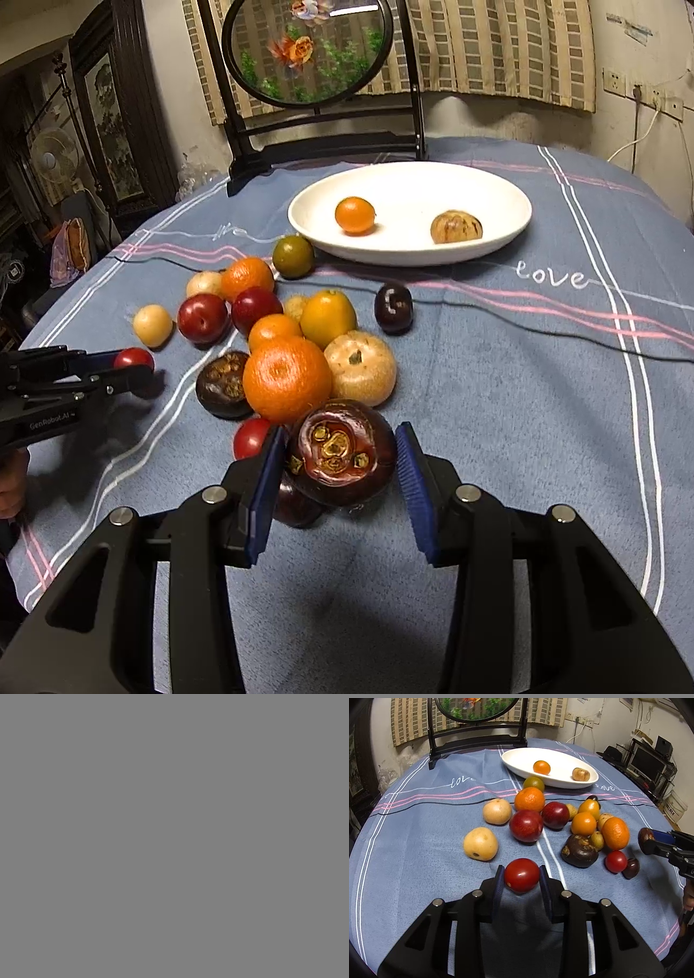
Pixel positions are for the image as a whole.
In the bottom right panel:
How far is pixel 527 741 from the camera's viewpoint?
503mm

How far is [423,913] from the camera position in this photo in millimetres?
53

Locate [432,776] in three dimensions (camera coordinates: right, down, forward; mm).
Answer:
(-240, -163, 272)

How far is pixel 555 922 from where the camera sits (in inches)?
2.58

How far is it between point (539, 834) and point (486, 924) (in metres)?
0.12

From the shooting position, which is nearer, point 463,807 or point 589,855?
point 589,855

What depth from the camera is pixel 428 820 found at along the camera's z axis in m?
0.17

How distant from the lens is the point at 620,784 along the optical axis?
332mm

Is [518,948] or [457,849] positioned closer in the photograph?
[518,948]

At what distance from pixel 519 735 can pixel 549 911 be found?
55.4 cm

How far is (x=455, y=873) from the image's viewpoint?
0.427 ft

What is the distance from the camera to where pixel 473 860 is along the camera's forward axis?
14.5cm

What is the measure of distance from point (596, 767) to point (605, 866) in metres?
0.42

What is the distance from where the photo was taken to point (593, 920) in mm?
63

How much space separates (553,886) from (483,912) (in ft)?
0.17

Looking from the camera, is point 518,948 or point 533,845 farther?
point 533,845

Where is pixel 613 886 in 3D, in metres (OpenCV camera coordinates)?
(0.118, 0.063, 0.135)

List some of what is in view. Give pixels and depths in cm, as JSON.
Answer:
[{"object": "white dish", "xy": [521, 761], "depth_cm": 32.8}, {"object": "dark mangosteen", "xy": [579, 851], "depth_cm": 14.2}, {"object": "small tomato", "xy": [615, 861], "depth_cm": 13.6}, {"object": "tan fruit", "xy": [580, 774], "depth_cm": 26.0}, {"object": "cloth", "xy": [412, 849], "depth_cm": 14.0}, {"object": "dark chestnut-like fruit", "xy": [630, 868], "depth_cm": 13.3}]
